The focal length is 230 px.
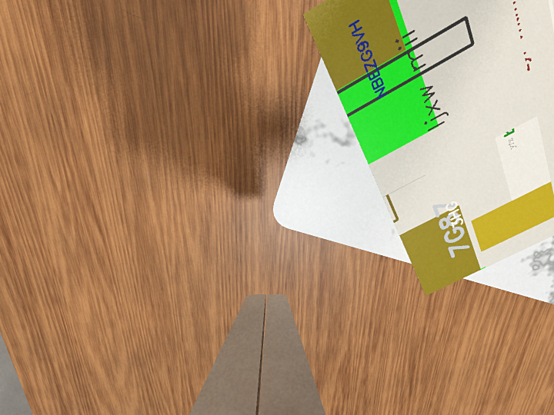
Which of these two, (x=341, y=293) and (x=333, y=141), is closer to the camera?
(x=333, y=141)

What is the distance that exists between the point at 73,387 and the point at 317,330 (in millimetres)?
208

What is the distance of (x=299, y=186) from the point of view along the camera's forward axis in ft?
0.503

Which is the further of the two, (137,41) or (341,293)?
(341,293)

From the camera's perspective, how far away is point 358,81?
0.137 m

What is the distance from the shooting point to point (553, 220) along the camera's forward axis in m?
0.167

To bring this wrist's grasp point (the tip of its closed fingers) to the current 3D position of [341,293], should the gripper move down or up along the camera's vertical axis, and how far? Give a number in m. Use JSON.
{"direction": "down", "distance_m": 0.032}

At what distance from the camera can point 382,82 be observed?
0.138 meters

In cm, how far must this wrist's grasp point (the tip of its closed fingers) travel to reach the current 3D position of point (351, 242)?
9.8

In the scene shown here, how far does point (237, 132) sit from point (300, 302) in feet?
0.433

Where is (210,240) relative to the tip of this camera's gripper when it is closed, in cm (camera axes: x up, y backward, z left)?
(1.1, -7.5, 4.3)

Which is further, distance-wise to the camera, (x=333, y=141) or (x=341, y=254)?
(x=341, y=254)

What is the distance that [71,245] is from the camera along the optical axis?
0.519ft

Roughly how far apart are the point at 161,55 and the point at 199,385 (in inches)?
9.71

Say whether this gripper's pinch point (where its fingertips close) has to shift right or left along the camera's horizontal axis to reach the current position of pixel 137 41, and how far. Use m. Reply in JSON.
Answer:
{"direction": "left", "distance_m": 0.074}

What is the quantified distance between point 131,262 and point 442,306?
240 millimetres

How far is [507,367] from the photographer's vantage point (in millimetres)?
205

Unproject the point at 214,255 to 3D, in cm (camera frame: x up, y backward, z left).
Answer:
(-3.4, -16.5, 4.5)

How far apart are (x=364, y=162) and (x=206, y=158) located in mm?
102

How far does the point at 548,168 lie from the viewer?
6.16 inches

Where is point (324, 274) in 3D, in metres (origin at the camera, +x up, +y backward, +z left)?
(-0.050, -0.172, -0.035)

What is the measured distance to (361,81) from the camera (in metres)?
0.137

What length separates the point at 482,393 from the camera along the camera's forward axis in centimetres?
21.3

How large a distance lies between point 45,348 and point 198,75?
0.772 feet

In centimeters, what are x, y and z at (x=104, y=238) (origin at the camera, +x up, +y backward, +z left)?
(-2.1, -15.8, 11.8)
